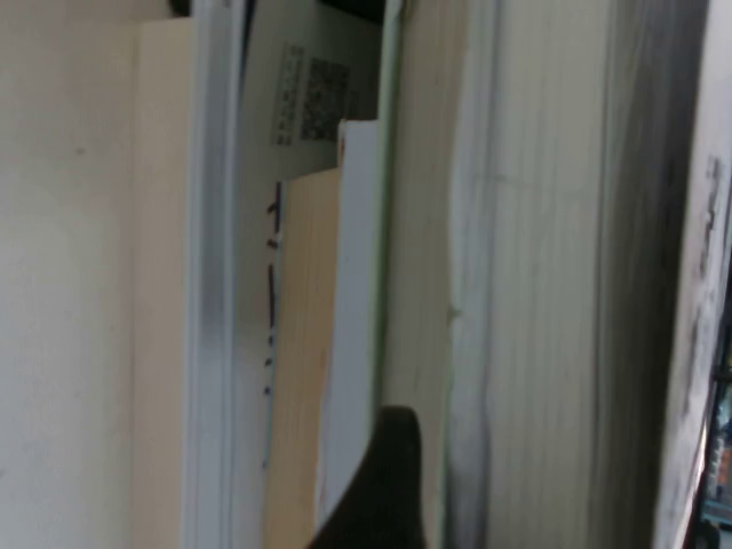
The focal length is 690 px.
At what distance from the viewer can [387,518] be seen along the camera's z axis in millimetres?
78

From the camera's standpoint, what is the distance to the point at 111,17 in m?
0.194

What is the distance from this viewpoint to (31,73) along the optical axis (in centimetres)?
17.9

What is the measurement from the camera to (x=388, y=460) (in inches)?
3.61

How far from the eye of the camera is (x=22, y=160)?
17.9 cm

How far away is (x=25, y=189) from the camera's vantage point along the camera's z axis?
0.180 m

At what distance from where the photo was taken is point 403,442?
0.317 feet
